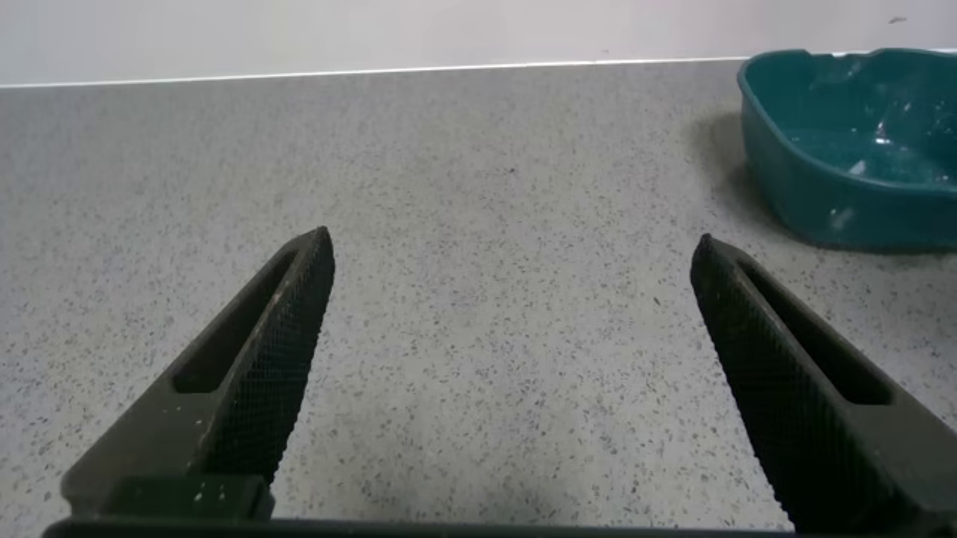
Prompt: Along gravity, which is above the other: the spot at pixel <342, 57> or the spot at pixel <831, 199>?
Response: The spot at pixel <831, 199>.

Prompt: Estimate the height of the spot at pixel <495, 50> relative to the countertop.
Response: 1.9 cm.

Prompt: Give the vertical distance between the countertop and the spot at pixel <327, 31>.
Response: 5.1 cm.

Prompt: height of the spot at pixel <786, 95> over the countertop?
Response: 4.4 cm.

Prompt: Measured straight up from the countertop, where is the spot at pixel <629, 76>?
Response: 0.0 cm.

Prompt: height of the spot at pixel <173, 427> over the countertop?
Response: 19.4 cm.

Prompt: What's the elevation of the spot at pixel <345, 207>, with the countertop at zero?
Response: 0.0 cm.

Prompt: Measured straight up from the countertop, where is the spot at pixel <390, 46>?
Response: 3.0 cm.

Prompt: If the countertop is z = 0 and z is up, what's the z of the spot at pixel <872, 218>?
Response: 3.9 cm.

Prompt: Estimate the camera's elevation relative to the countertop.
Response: 25.9 cm.

